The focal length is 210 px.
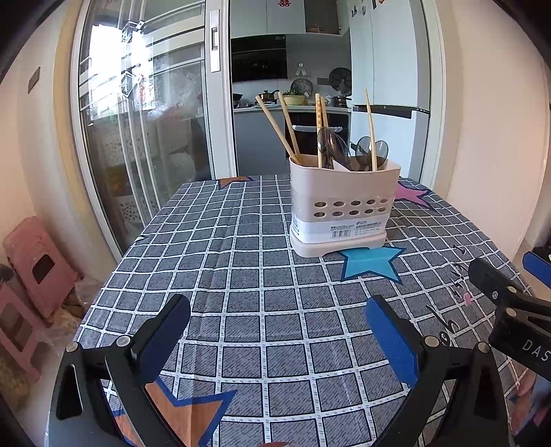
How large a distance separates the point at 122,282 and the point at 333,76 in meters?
2.63

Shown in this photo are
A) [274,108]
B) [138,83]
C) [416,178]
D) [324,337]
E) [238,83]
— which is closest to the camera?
[324,337]

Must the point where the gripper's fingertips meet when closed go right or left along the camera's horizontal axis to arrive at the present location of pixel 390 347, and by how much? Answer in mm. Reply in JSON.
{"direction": "right", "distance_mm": 50}

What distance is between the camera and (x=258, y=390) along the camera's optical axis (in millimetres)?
152

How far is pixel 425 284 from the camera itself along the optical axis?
240 millimetres

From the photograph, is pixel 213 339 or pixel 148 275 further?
pixel 148 275

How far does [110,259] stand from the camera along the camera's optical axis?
861 mm

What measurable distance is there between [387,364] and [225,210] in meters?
0.40

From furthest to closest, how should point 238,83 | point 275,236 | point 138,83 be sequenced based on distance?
point 238,83
point 138,83
point 275,236

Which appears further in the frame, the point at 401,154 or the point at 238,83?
the point at 238,83

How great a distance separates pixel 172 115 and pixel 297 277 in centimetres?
63.9

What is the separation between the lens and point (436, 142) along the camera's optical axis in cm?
45.6

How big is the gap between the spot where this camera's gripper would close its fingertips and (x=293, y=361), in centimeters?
9.8

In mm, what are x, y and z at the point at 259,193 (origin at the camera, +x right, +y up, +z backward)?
(-45, 104, -514)

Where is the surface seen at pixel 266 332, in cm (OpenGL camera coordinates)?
(-1.2, -10.1, -20.4)

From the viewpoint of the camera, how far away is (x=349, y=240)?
0.30 meters

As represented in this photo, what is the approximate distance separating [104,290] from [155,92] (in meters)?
0.59

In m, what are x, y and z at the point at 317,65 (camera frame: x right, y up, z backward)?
(0.445, 1.925, -1.801)

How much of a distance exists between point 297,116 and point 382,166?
1754 millimetres

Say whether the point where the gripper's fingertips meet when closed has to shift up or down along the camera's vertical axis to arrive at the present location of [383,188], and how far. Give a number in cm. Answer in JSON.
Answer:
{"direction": "up", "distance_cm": 9.9}

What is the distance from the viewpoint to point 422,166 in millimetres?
624

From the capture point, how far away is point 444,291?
0.22 metres

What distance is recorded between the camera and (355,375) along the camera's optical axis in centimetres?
15.7

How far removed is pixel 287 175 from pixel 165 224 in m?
0.38

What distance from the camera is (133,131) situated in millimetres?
534

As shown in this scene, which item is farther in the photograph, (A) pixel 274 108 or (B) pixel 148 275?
(A) pixel 274 108

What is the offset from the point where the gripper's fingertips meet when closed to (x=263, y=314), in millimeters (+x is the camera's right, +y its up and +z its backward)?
(-15, -53, -94)
